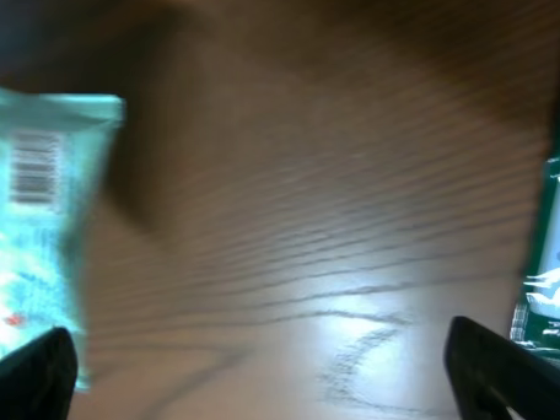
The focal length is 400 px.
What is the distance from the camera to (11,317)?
13.3cm

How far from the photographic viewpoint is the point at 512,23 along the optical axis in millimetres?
153

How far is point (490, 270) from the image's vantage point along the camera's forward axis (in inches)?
6.91

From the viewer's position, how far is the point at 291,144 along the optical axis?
0.190 m

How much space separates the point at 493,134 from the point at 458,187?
0.079 feet

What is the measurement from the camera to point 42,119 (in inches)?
4.77

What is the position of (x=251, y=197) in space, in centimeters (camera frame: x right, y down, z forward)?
(-1.5, -0.7, 20.3)

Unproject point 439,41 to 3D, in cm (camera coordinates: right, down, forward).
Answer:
(6.2, -6.7, 16.2)

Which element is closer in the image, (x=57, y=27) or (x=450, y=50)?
(x=450, y=50)

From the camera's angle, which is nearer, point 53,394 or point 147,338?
point 53,394

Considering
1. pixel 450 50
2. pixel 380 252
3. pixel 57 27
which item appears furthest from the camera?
pixel 57 27

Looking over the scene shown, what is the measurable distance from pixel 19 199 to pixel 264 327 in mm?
140

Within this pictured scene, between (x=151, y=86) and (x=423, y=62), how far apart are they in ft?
0.432

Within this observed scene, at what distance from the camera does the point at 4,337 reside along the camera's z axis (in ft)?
0.439

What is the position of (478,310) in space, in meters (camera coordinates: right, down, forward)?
(0.087, 0.044, 0.181)

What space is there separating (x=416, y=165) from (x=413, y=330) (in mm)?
78

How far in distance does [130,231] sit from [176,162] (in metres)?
0.055

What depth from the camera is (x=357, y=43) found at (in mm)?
171

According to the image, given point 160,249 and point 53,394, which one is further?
point 160,249

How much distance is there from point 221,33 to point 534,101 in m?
0.135

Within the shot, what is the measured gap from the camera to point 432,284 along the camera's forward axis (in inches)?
7.26

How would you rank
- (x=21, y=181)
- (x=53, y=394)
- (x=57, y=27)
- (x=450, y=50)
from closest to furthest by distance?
(x=53, y=394) → (x=21, y=181) → (x=450, y=50) → (x=57, y=27)

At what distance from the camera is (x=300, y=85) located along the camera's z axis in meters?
0.183
